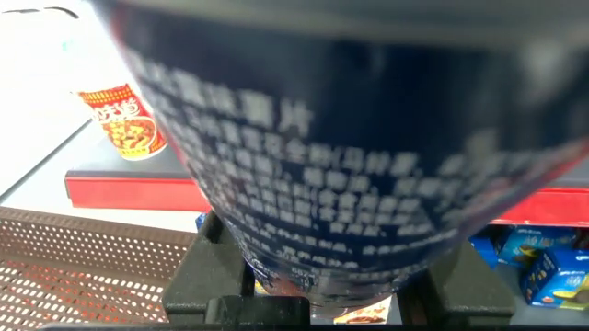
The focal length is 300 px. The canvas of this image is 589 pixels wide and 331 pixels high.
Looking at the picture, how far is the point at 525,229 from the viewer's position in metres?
0.563

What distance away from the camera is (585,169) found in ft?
0.953

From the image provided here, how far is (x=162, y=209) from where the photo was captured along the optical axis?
1.275 ft

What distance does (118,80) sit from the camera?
0.328m

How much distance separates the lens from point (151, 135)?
0.389m

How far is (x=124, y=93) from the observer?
340 mm
